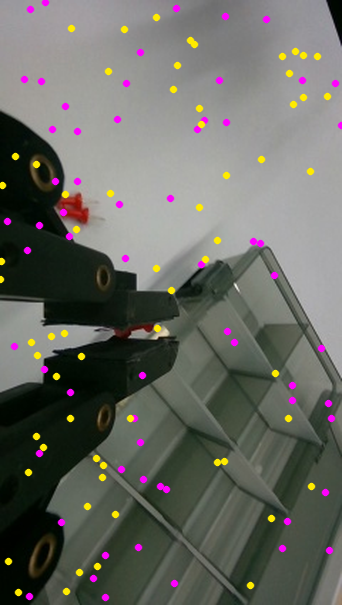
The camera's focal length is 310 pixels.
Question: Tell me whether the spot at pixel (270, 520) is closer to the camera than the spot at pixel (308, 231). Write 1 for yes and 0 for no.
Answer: 1

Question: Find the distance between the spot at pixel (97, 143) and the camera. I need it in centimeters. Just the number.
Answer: 17.4

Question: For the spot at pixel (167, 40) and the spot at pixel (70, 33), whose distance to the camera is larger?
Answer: spot at pixel (167, 40)

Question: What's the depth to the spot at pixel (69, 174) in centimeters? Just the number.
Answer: 16.4

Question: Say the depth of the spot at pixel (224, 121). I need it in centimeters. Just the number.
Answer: 23.4

